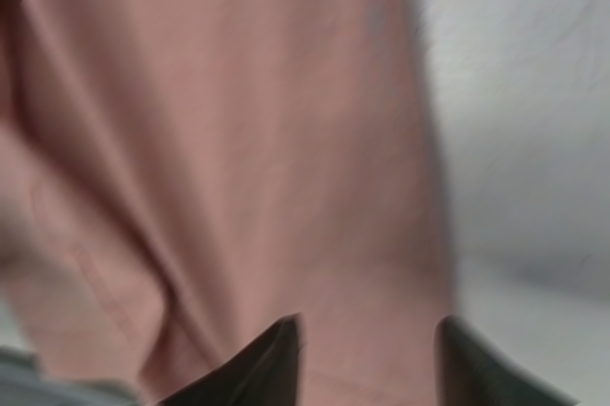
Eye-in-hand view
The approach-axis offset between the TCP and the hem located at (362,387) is 1.2 cm.
